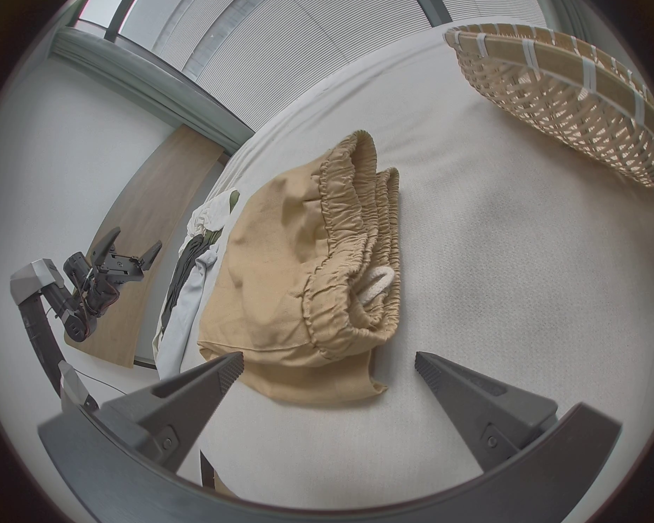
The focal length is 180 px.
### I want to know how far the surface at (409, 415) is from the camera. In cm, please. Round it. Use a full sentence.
The range from the camera to the surface at (409, 415) is 8 centimeters.

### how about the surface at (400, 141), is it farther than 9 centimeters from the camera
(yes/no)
Yes

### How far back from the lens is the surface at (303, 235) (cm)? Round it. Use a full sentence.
Looking through the camera, the surface at (303, 235) is about 14 centimeters away.

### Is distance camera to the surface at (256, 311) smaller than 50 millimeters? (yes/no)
No

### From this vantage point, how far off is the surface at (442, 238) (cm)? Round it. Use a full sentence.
From where the picture was taken, the surface at (442, 238) is about 11 centimeters away.

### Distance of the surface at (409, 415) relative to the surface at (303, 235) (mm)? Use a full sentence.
The direct distance between the surface at (303, 235) and the surface at (409, 415) works out to 139 millimeters.

